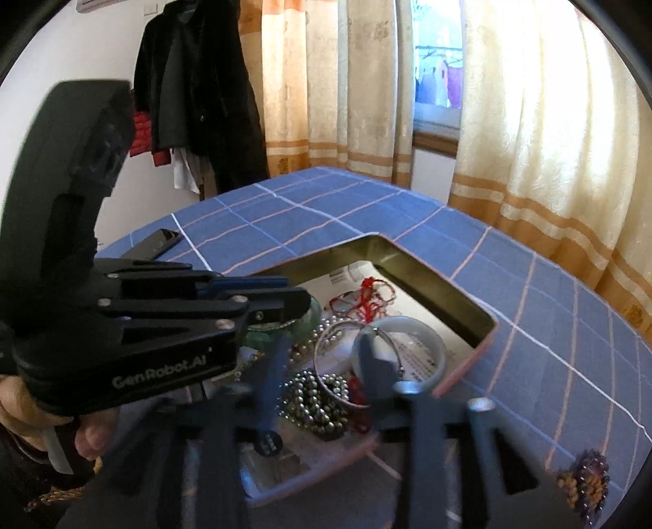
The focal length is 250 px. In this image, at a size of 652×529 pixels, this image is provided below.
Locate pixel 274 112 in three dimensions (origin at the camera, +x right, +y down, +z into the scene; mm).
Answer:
(-189, -719, 902)

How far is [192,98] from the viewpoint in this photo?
65.0 cm

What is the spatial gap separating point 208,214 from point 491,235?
46.3 centimetres

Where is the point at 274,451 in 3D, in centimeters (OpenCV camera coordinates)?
(-2.7, 10.7, 12.4)

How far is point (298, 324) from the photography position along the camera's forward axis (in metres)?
0.157

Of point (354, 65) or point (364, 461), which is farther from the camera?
point (354, 65)

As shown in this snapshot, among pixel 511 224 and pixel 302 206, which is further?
pixel 511 224

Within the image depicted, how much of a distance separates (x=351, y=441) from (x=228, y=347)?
106 millimetres

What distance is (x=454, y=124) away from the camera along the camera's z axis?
633 mm

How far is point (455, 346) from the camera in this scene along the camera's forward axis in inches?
6.77

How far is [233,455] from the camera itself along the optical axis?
4.8 centimetres

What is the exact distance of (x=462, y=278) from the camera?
0.246 metres

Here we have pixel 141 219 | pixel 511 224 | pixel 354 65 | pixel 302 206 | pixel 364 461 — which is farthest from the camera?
pixel 141 219

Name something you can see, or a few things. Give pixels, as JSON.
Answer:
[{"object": "steel bead chain", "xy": [313, 394]}]

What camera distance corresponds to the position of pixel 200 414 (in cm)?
6.2

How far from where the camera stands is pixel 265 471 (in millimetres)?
113

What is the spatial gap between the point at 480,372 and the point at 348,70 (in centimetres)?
85.1

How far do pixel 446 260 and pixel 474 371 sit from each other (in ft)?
0.489
